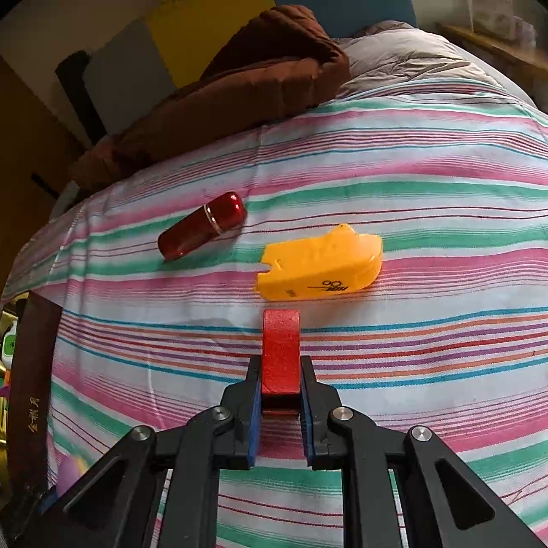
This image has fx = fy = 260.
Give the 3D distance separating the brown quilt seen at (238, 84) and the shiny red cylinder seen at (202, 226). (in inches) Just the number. 6.4
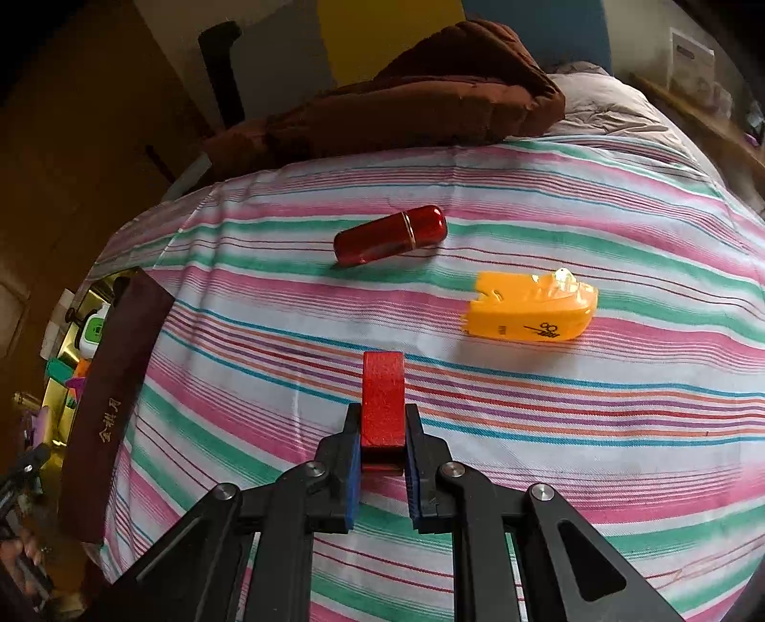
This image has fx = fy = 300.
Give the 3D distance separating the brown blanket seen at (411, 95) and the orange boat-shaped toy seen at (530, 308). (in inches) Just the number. 9.1
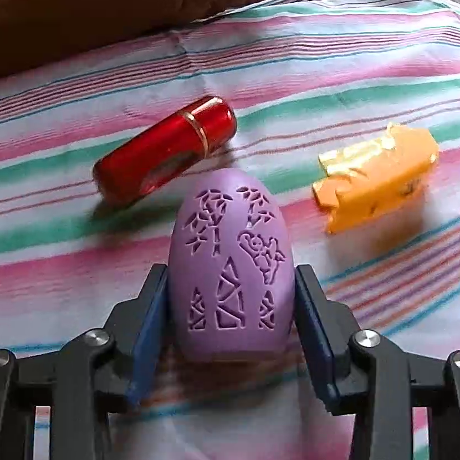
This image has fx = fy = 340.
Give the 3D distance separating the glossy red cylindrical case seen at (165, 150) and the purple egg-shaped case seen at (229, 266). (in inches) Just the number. 2.6
